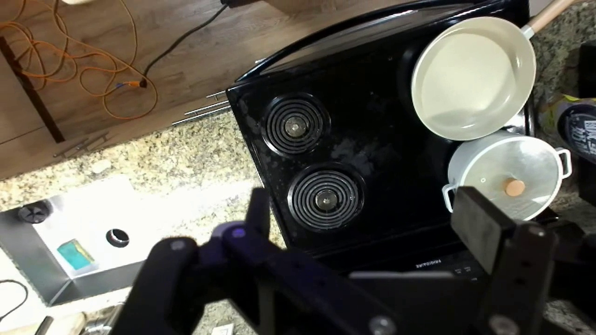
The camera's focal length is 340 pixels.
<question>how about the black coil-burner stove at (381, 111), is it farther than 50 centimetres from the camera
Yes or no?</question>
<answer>Yes</answer>
